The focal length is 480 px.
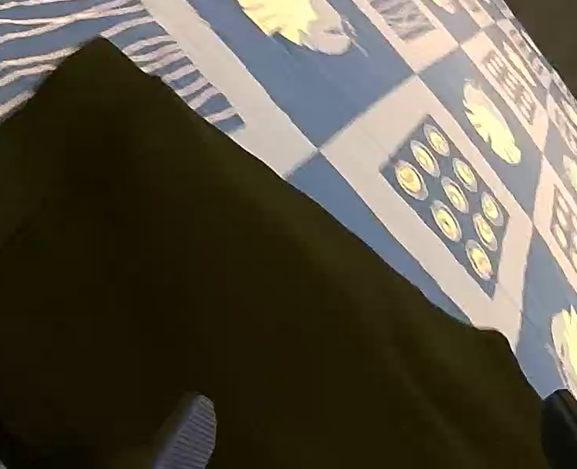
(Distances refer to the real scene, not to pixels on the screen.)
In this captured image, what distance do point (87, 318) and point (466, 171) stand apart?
40.1 cm

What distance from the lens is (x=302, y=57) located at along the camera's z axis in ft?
1.202

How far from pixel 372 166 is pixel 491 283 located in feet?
0.487

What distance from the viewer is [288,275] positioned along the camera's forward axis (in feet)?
0.731

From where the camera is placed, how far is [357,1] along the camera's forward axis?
0.498m

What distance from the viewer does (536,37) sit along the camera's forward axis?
2429mm

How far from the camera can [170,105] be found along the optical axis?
0.227 metres

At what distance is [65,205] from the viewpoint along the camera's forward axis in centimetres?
17.8

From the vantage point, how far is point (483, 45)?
78.6cm

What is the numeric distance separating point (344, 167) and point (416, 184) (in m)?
0.084

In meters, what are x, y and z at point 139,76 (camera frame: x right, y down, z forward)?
(-0.079, -0.081, 0.226)

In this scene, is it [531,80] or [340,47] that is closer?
[340,47]

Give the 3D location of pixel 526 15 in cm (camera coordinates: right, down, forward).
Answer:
(137.1, -137.2, 239.0)

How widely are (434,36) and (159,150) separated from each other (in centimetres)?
53.8

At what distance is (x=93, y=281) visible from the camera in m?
0.174

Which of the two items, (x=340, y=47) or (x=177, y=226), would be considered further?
(x=340, y=47)

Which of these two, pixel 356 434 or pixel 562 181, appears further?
pixel 562 181

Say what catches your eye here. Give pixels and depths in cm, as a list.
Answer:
- blue patterned bed cover [361,77]: 41.3 cm
- black pants [236,310]: 20.2 cm
